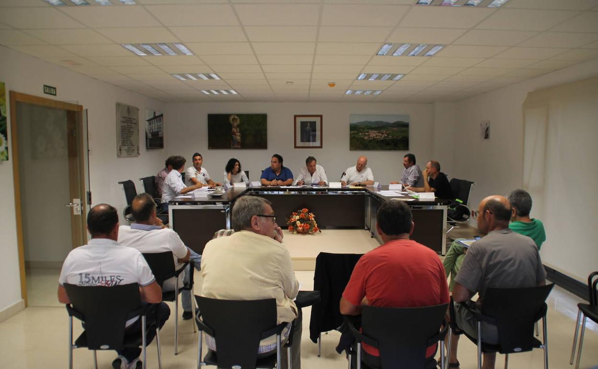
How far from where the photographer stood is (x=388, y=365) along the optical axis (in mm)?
1841

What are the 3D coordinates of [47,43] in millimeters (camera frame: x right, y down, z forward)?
(-2607, -1456, 3881)

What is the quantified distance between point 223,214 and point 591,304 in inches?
152

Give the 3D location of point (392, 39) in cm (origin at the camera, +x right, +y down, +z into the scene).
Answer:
(95, -147, 381)

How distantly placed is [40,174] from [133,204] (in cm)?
264

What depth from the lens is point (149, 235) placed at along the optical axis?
2758 millimetres

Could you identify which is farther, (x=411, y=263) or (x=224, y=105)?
(x=224, y=105)

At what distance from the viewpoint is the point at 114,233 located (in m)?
2.21

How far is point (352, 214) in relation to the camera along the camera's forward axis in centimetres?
668

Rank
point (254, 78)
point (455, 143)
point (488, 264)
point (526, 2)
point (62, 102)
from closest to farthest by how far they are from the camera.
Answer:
point (488, 264) → point (526, 2) → point (62, 102) → point (254, 78) → point (455, 143)

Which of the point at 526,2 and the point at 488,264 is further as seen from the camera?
the point at 526,2

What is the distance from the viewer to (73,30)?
350 cm

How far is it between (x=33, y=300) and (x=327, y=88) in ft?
18.0

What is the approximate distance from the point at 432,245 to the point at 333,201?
2043mm

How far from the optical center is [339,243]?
19.1 ft

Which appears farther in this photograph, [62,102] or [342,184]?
[342,184]

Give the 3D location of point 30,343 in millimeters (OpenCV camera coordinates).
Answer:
(-2254, 1336, 3152)

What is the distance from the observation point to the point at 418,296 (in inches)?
72.1

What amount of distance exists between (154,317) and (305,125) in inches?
291

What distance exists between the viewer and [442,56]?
448cm

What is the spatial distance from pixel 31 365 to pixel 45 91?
3.18 meters

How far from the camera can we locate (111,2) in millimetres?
2857

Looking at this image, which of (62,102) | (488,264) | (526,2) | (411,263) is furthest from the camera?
(62,102)
